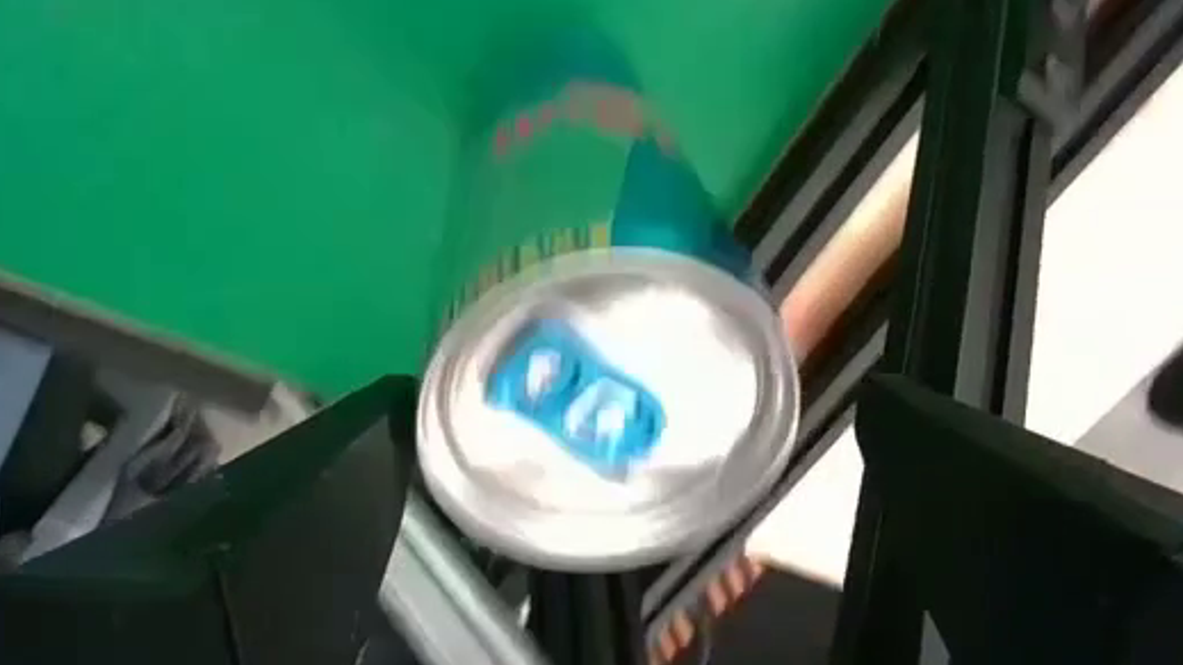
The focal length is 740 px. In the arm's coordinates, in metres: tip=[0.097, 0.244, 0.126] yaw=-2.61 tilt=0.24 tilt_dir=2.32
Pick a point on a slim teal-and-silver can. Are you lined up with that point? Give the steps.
Slim teal-and-silver can: pixel (602, 395)
Where the gripper would land: (655, 409)
Error right in the image ≈ -0.008 m
Error up in the image ≈ 0.008 m
Image right, in the arm's axes = (cos(yaw), sin(yaw)) = (cos(-2.61), sin(-2.61)) = (-0.862, -0.507)
Image up, in the arm's axes = (-sin(yaw), cos(yaw)) = (0.507, -0.862)
Move = error right × image right + error up × image up = -0.008 × (-0.862, -0.507) + 0.008 × (0.507, -0.862) = (0.011, -0.003) m
Target = tip + move = (0.097, 0.244) + (0.011, -0.003) = (0.108, 0.241) m
Distance to move = √(0.011² + (-0.003)²) = 0.011 m
Lined up (within 0.02 m)? 0.011 < 0.02, so yes
